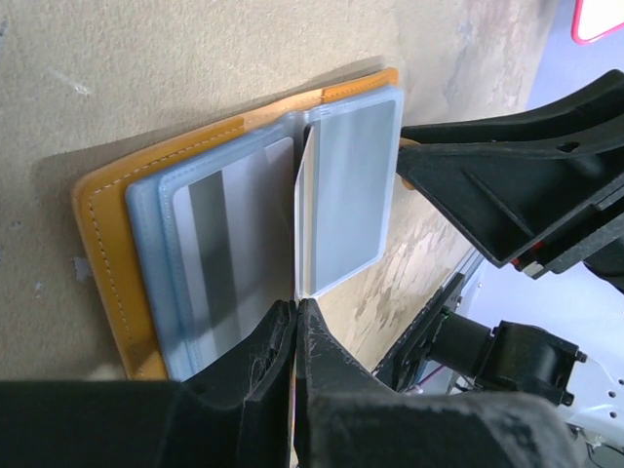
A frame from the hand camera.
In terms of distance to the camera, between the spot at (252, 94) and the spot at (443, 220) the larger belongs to the spot at (443, 220).
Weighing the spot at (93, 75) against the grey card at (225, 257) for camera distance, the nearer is the spot at (93, 75).
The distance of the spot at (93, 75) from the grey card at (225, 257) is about 6.8 cm.
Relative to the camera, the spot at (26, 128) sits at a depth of 8.8 cm.
